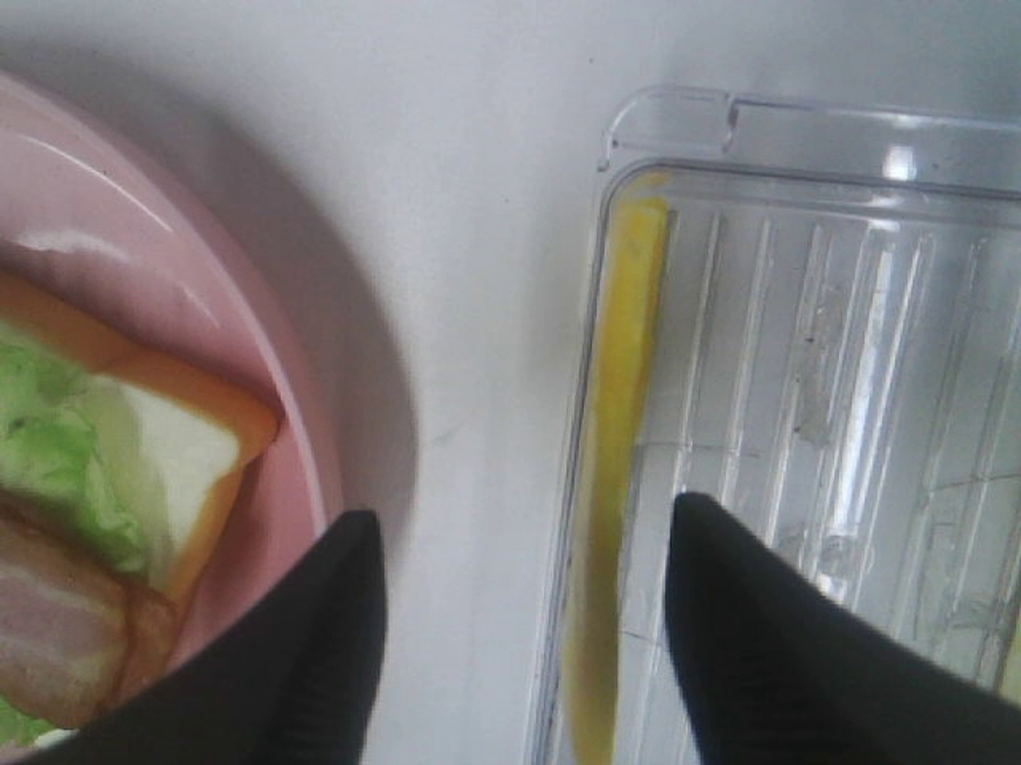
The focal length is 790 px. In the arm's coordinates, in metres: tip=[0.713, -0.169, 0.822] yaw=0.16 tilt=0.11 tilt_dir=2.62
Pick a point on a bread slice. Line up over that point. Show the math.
Bread slice: at (179, 431)
Spot straight below the gripper: (530, 392)
Offset right in the image ≈ -0.077 m
Offset up in the image ≈ -0.004 m
Image right, in the arm's axes = (cos(yaw), sin(yaw)) = (cos(0.16), sin(0.16)) = (0.987, 0.159)
Image up, in the arm's axes = (-sin(yaw), cos(yaw)) = (-0.159, 0.987)
Move = offset right × image right + offset up × image up = -0.077 × (0.987, 0.159) + (-0.004) × (-0.159, 0.987) = (-0.075, -0.016) m
Goal = tip + move = (0.713, -0.169) + (-0.075, -0.016) = (0.638, -0.185) m
Distance to move = √((-0.075)² + (-0.016)²) = 0.077 m
Lined up to begin with (within 0.02 m)? 0.077 ≥ 0.02, so no
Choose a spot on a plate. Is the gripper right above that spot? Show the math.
Plate: at (101, 227)
Spot straight below the gripper: (530, 392)
Offset right in the image ≈ -0.099 m
Offset up in the image ≈ 0.037 m
Image right, in the arm's axes = (cos(yaw), sin(yaw)) = (cos(0.16), sin(0.16)) = (0.987, 0.159)
Image up, in the arm's axes = (-sin(yaw), cos(yaw)) = (-0.159, 0.987)
Move = offset right × image right + offset up × image up = -0.099 × (0.987, 0.159) + 0.037 × (-0.159, 0.987) = (-0.104, 0.021) m
Goal = tip + move = (0.713, -0.169) + (-0.104, 0.021) = (0.609, -0.148) m
Distance to move = √((-0.104)² + 0.021²) = 0.106 m
Lined up (within 0.02 m)? 0.106 ≥ 0.02, so no
